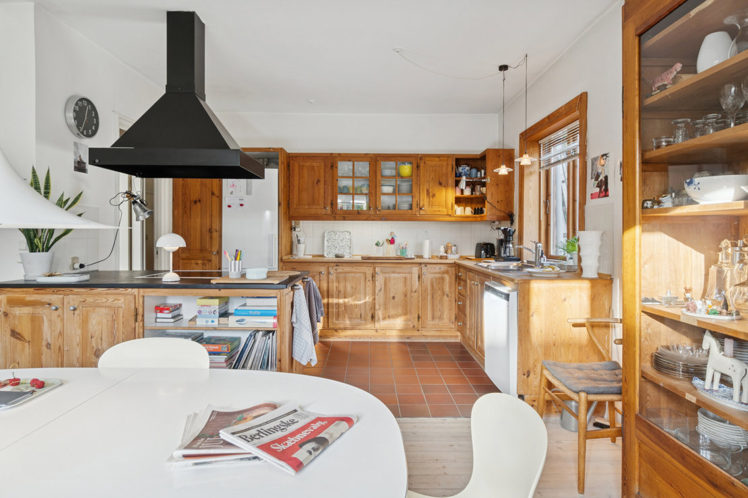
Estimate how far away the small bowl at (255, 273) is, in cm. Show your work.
Endpoints: (245, 273), (267, 273)
Real span ≈ 14.0 cm
Apparent span = 267 - 245 = 22 px
Focal length ≈ 390 px
Distance = focal length · real span / apparent span = 390 · 14.0 / 22 = 248.2 cm
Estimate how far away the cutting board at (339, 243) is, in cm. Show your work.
Endpoints: (323, 243), (351, 243)
Real span ≈ 33.4 cm
Apparent span = 351 - 323 = 28 px
Distance = focal length · real span / apparent span = 390 · 33.4 / 28 = 465.2 cm
